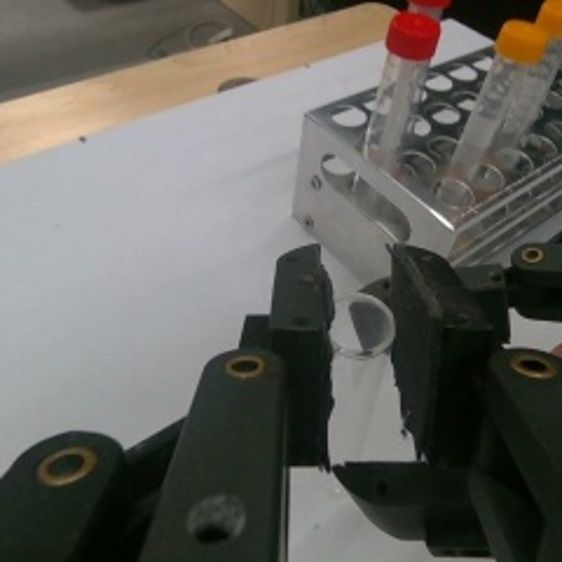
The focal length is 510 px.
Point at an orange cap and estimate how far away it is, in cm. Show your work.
Location: (523, 40)
Endpoints: (499, 32), (545, 50)
Size in the image = sqrt((545 - 499)^2 + (50 - 32)^2) = 49 px
Actual size ≈ 2.1 cm
Depth = focal length * actual size / size in the image = 510 * 2.1 / 49 = 21.9 cm
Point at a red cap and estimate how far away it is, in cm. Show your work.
Location: (415, 29)
Endpoints: (388, 30), (436, 42)
Size in the image = sqrt((436 - 388)^2 + (42 - 30)^2) = 49 px
Actual size ≈ 2.0 cm
Depth = focal length * actual size / size in the image = 510 * 2.0 / 49 = 20.8 cm
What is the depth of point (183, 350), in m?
0.249
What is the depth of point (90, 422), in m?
0.221
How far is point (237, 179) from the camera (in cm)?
33.4
